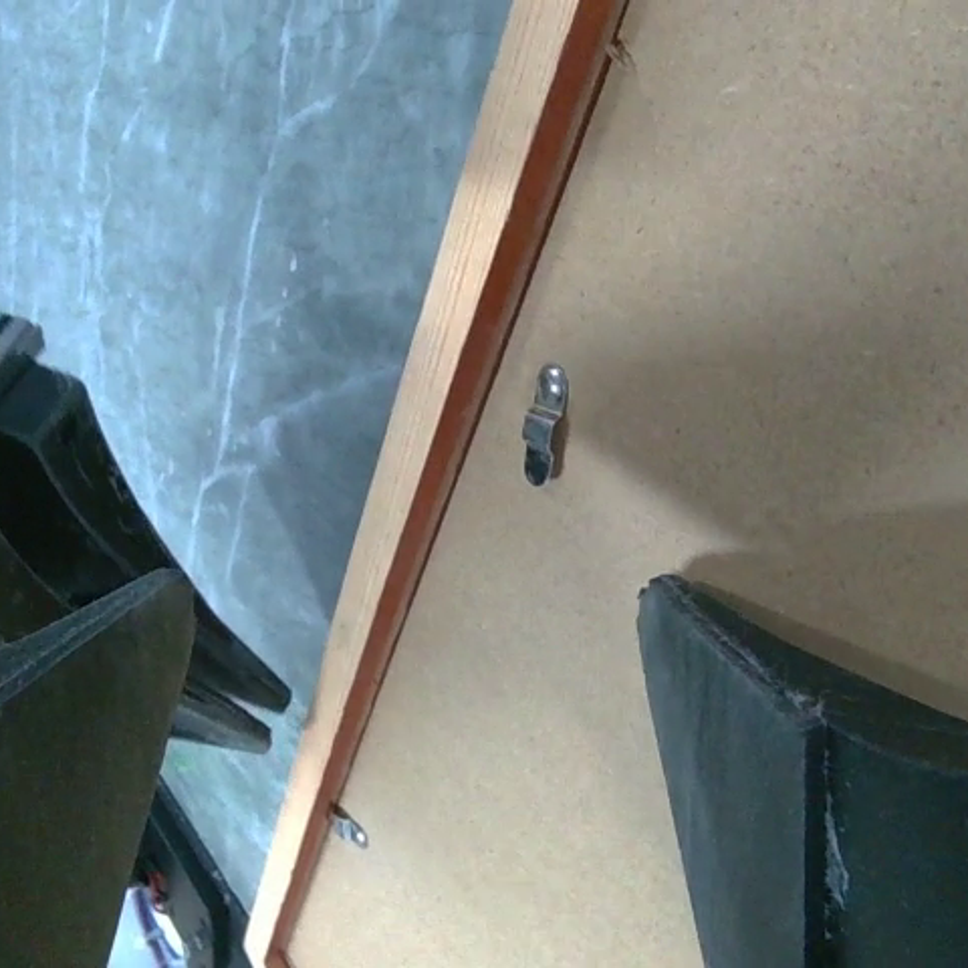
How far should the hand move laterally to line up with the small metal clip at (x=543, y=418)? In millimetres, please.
right by 24 mm
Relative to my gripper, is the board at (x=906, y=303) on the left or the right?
right
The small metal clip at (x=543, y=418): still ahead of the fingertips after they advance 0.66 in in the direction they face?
yes
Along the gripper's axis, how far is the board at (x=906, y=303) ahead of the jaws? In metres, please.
about 0.011 m
